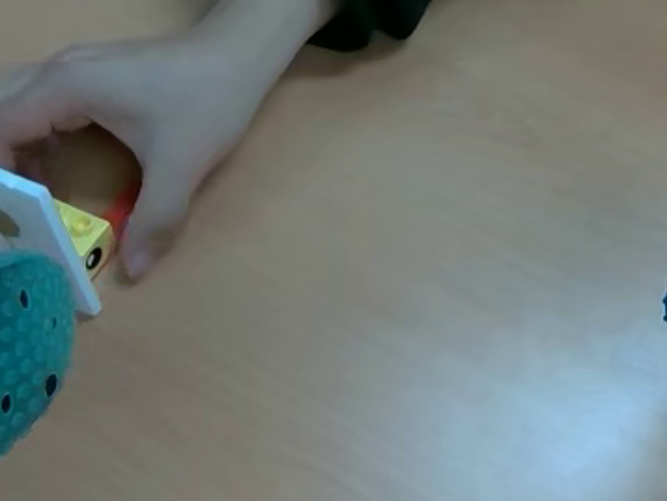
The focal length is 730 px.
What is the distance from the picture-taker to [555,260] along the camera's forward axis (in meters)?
0.38

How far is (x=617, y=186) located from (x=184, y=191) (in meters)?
0.24

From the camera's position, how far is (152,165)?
1.161 feet

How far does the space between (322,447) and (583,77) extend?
0.29 metres

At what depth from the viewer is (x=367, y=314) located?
0.36 meters

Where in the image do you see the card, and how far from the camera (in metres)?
(0, 215), 0.316 metres

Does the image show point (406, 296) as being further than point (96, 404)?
Yes

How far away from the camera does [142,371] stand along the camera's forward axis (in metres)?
0.35

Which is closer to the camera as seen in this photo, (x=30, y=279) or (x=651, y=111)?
(x=30, y=279)

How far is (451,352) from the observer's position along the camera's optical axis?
0.35 metres

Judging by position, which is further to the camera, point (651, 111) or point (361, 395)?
point (651, 111)

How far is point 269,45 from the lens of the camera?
1.247 ft

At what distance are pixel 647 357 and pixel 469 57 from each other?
0.22m

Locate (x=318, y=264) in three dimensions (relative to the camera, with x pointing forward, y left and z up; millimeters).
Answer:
(378, 7, -7)

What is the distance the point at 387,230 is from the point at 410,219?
0.01 meters

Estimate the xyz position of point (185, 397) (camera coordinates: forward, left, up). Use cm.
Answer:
(34.1, 6.6, -6.6)

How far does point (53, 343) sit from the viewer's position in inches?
4.45

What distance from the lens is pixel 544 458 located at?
327 mm
